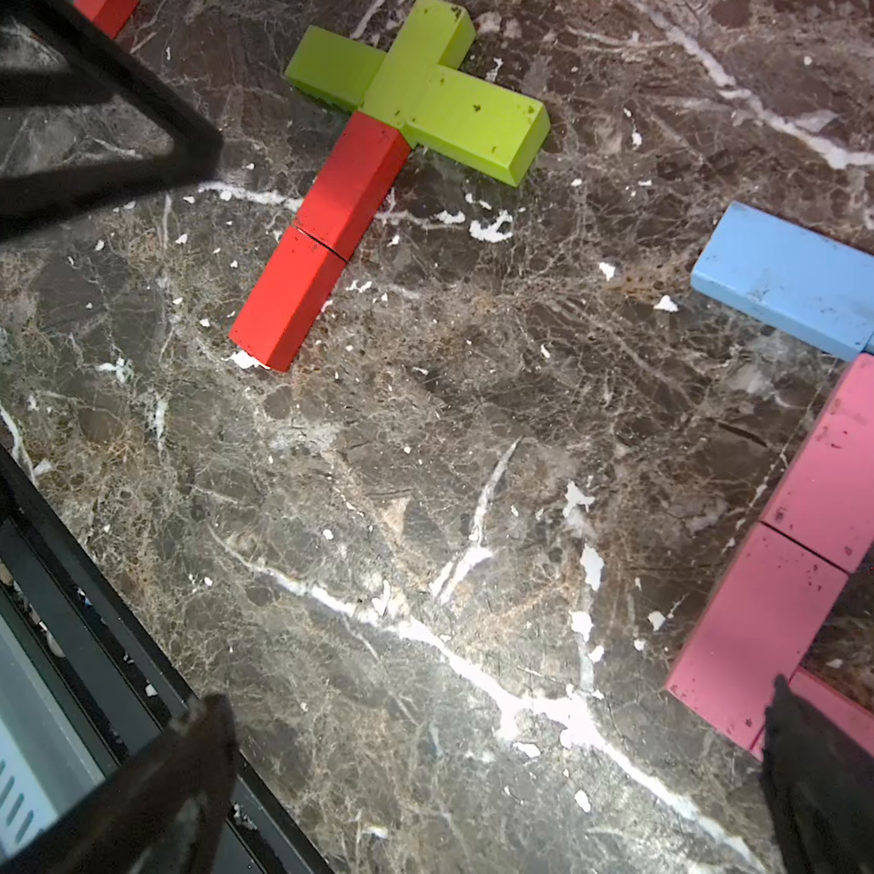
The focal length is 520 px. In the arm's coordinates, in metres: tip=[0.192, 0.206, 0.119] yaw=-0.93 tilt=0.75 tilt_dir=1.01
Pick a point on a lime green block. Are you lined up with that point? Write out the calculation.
Lime green block: pixel (473, 120)
Going straight down, the gripper lands at: (591, 630)
Offset right in the image ≈ -0.041 m
Offset up in the image ≈ 0.199 m
Image right, in the arm's axes = (cos(yaw), sin(yaw)) = (cos(-0.93), sin(-0.93)) = (0.598, -0.802)
Image up, in the arm's axes = (-sin(yaw), cos(yaw)) = (0.802, 0.598)
Move = offset right · image right + offset up · image up = -0.041 · (0.598, -0.802) + 0.199 · (0.802, 0.598) = (0.135, 0.152) m
New position = tip + move = (0.192, 0.206) + (0.135, 0.152) = (0.327, 0.358) m
Length of the move = √(0.135² + 0.152²) = 0.203 m
Lined up (within 0.02 m)? 0.203 ≥ 0.02, so no
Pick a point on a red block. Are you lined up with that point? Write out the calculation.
Red block: pixel (297, 282)
Going straight down, the gripper lands at: (591, 630)
Offset right in the image ≈ -0.132 m
Offset up in the image ≈ 0.142 m
Image right, in the arm's axes = (cos(yaw), sin(yaw)) = (cos(-0.93), sin(-0.93)) = (0.598, -0.802)
Image up, in the arm's axes = (-sin(yaw), cos(yaw)) = (0.802, 0.598)
Move = offset right · image right + offset up · image up = -0.132 · (0.598, -0.802) + 0.142 · (0.802, 0.598) = (0.035, 0.191) m
New position = tip + move = (0.192, 0.206) + (0.035, 0.191) = (0.227, 0.397) m
Length of the move = √(0.035² + 0.191²) = 0.194 m
Lined up (within 0.02 m)? 0.194 ≥ 0.02, so no
